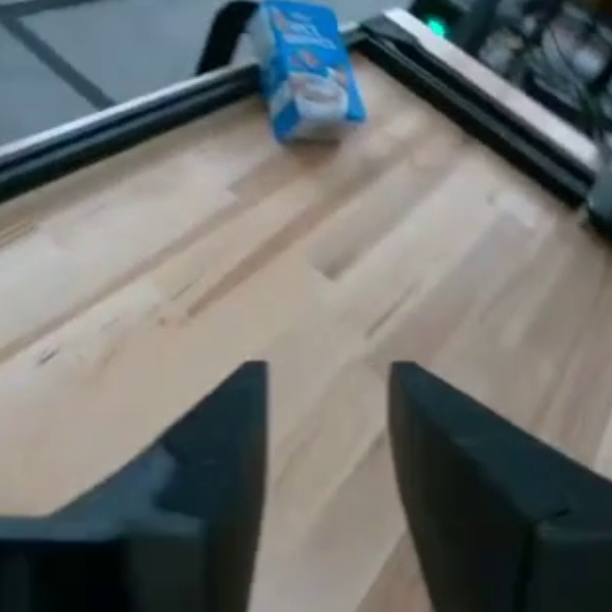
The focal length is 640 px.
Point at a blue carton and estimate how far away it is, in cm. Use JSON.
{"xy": [310, 93], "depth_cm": 54.8}
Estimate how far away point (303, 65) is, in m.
0.555
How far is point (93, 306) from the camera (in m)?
0.389
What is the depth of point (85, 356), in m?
0.366
